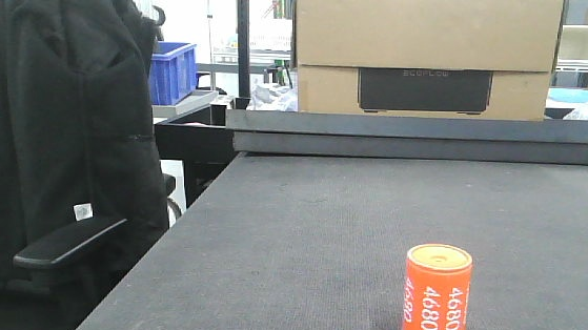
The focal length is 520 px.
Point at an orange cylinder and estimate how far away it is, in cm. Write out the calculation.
Pixel: (436, 304)
Edges: (402, 303), (467, 308)
Size in the image = sqrt((467 - 402)**2 + (308 - 303)**2) = 65 px
Actual size ~ 4.5 cm
Distance from the camera = focal length * actual size / size in the image = 520 * 4.5 / 65 = 36.0 cm
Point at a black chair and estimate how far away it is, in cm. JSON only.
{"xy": [71, 242], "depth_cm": 81.3}
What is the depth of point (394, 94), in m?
0.928
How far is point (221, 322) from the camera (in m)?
0.425
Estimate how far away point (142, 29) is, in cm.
106.6
